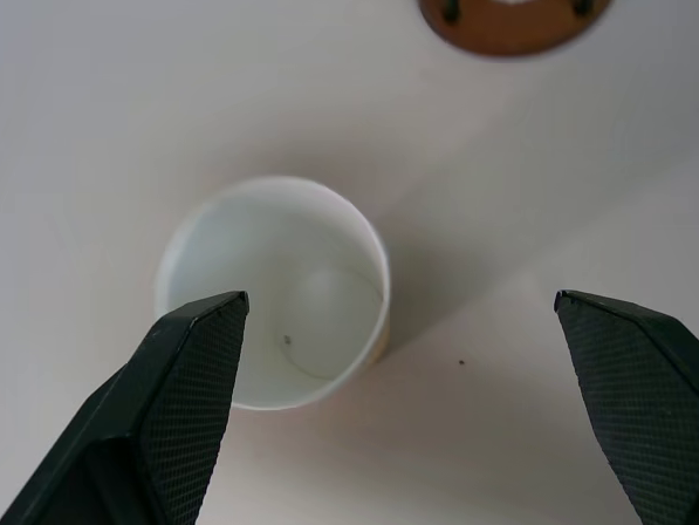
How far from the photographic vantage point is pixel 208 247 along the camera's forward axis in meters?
0.165

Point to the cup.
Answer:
[275, 293]

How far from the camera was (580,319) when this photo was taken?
0.094 m

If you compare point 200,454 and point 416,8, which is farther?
point 416,8

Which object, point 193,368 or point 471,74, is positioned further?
point 471,74

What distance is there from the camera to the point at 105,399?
6.2 centimetres

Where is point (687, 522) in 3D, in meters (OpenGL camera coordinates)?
(0.047, -0.036, -0.062)

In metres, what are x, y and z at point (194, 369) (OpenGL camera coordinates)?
(-0.024, -0.017, -0.073)

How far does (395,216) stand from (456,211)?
0.030 m

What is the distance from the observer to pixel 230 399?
0.092 m

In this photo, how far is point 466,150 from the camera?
0.237m

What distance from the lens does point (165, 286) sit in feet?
0.522

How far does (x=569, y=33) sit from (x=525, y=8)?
2.7 cm

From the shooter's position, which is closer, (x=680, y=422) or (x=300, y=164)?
(x=680, y=422)

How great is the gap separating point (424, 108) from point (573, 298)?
175mm

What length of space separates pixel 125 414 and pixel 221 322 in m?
0.030

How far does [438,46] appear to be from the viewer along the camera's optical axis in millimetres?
254

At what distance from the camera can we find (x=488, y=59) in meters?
0.245
